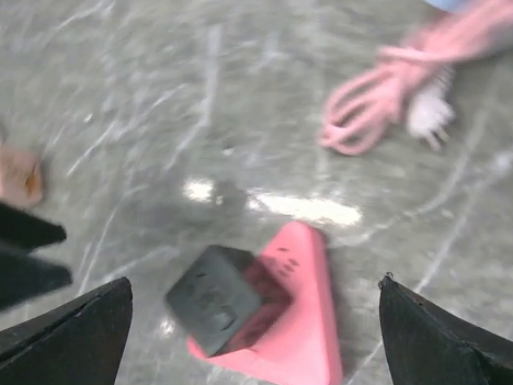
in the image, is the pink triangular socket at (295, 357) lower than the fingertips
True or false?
True.
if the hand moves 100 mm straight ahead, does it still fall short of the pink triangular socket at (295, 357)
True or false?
False.
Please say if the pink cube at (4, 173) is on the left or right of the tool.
Left.
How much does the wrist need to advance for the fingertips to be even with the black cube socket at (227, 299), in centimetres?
7.4 cm.
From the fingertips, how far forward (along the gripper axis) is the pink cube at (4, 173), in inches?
9.8 in.
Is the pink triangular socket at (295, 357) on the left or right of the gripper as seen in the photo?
Right.
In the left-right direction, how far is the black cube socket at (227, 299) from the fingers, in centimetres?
Left 2.3 cm.
